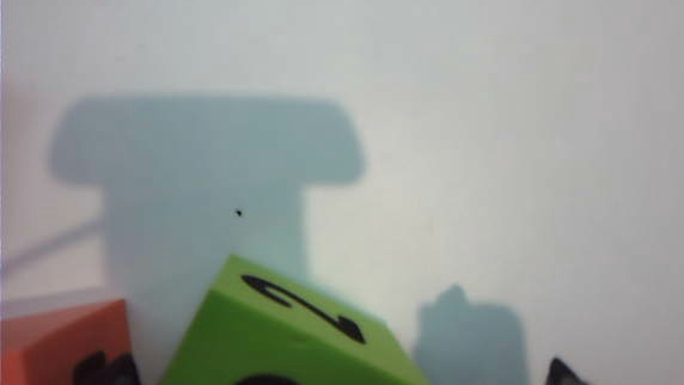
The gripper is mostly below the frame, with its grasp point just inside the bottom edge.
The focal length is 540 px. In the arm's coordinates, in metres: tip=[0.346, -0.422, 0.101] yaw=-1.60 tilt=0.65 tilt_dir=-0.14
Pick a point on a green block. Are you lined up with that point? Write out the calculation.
Green block: pixel (287, 374)
Where the gripper would land, going straight down: (339, 369)
Gap right in the image ≈ -0.009 m
Gap up in the image ≈ -0.001 m
Image right, in the arm's axes = (cos(yaw), sin(yaw)) = (cos(-1.60), sin(-1.60)) = (-0.029, -1.000)
Image up, in the arm's axes = (-sin(yaw), cos(yaw)) = (1.000, -0.029)
Move = gap right * image right + gap up * image up = -0.009 * (-0.029, -1.000) + (-0.001) * (1.000, -0.029) = (-0.001, 0.009) m
Goal = tip + move = (0.346, -0.422) + (-0.001, 0.009) = (0.345, -0.413) m
Distance to move = sqrt((-0.001)^2 + 0.009^2) = 0.009 m
Lined up (within 0.02 m)? 0.009 < 0.02, so yes
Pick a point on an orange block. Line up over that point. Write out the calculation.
Orange block: pixel (60, 350)
Where the gripper would land, going straight down: (339, 369)
Gap right in the image ≈ -0.056 m
Gap up in the image ≈ -0.001 m
Image right, in the arm's axes = (cos(yaw), sin(yaw)) = (cos(-1.60), sin(-1.60)) = (-0.029, -1.000)
Image up, in the arm's axes = (-sin(yaw), cos(yaw)) = (1.000, -0.029)
Move = gap right * image right + gap up * image up = -0.056 * (-0.029, -1.000) + (-0.001) * (1.000, -0.029) = (0.001, 0.056) m
Goal = tip + move = (0.346, -0.422) + (0.001, 0.056) = (0.347, -0.366) m
Distance to move = sqrt(0.001^2 + 0.056^2) = 0.056 m
Lined up before moving (within 0.02 m)? 0.056 >= 0.02, so no
